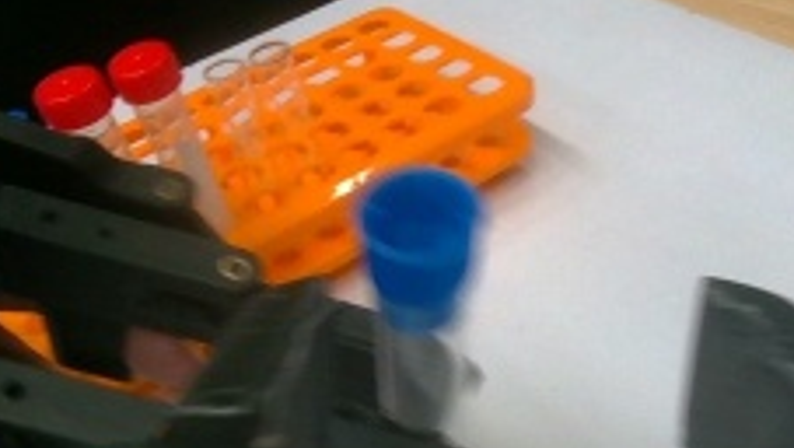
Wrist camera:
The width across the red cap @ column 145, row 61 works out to 2 cm.
